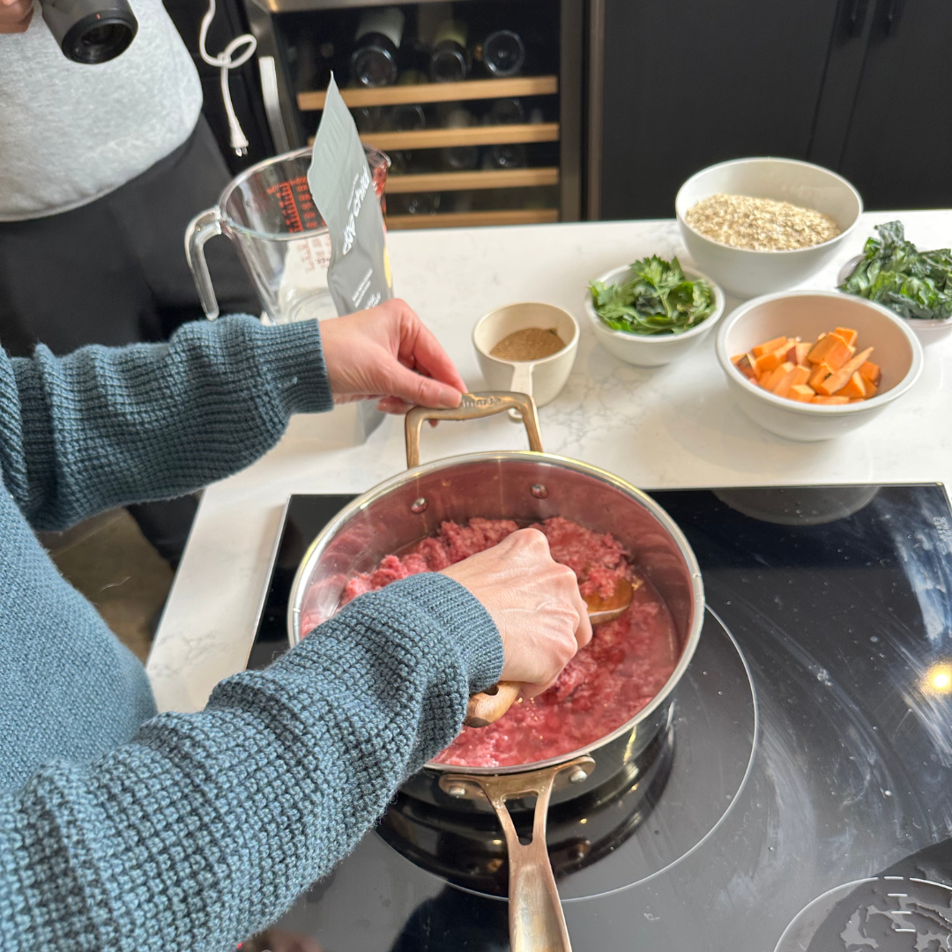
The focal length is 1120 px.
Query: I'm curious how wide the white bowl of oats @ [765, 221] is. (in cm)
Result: roughly 16.2 centimeters
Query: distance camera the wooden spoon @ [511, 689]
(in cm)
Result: Roughly 69.8 centimeters.
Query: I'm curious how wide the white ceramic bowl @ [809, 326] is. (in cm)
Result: It's about 16.3 centimeters across.
